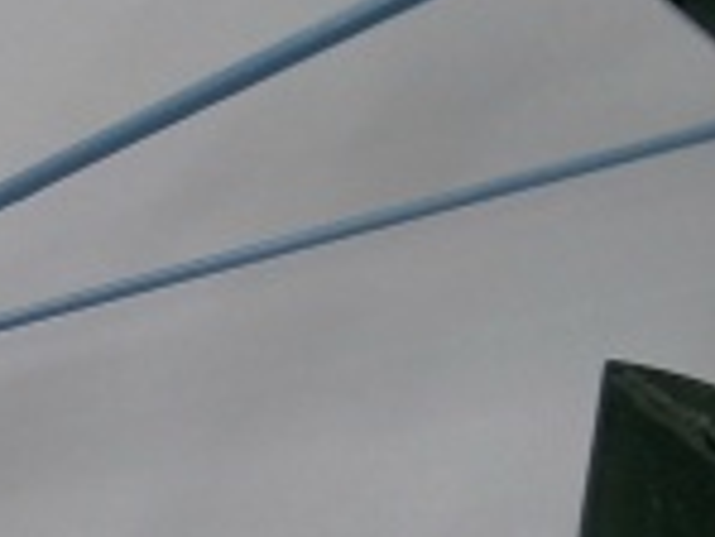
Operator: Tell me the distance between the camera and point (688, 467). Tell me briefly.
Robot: Roughly 9.1 cm.
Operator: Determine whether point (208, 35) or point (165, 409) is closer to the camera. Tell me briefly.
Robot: Point (165, 409), it seems.
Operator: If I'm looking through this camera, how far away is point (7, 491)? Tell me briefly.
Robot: Roughly 23.9 cm from the viewpoint.
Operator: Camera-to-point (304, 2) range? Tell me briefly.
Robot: Estimated at 39.0 cm.
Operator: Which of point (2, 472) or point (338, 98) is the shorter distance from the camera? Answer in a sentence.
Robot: Point (2, 472) is closer.
